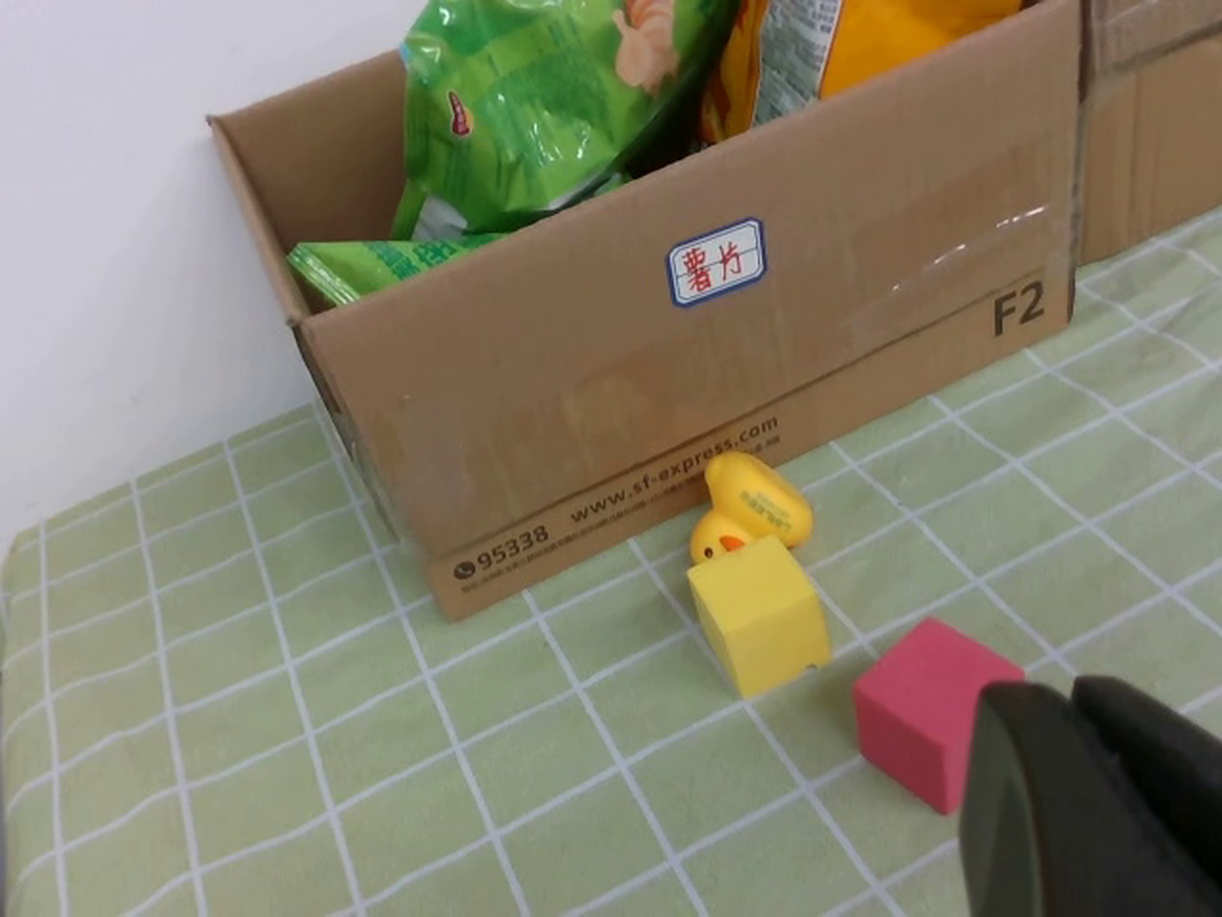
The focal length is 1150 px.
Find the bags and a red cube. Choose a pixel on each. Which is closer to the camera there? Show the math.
Bags: at (537, 98), depth ≈ 50.0 cm
Red cube: at (934, 709), depth ≈ 35.7 cm
Compare the depths: 35.7 < 50.0
Closer: red cube
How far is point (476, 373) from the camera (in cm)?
40.8
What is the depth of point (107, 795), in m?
0.452
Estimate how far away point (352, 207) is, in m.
0.584
